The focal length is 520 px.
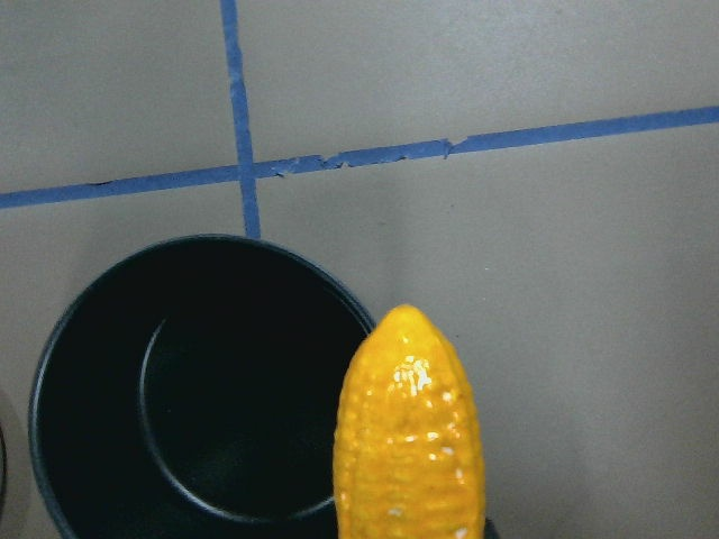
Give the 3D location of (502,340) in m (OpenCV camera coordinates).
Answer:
(0.086, 0.044, 0.316)

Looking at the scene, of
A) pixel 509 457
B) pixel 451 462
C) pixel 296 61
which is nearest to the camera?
pixel 451 462

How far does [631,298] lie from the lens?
0.312 m

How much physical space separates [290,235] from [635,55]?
0.788ft

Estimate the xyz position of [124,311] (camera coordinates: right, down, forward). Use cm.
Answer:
(-13.1, 2.4, 28.7)

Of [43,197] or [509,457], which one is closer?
[509,457]

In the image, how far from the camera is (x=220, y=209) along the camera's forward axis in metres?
0.331

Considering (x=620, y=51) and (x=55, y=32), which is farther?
(x=55, y=32)

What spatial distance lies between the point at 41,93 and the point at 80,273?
123mm

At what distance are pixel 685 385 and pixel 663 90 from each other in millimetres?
179

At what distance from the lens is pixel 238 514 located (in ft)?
1.027

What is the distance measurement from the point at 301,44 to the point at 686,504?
1.201 ft

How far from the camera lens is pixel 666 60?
31.7 centimetres

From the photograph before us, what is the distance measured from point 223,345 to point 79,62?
21.1cm

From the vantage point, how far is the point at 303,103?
331 millimetres

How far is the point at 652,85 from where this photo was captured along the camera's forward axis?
317 mm

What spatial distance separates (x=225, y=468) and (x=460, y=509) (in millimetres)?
221

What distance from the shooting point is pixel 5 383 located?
1.101ft

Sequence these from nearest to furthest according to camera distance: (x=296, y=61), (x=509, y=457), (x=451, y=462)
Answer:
(x=451, y=462), (x=509, y=457), (x=296, y=61)

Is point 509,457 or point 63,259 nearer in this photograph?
point 509,457

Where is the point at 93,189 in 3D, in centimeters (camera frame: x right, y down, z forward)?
(-17.4, -5.1, 33.8)

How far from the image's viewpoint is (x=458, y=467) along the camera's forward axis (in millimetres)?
137

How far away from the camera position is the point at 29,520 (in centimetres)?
33.0
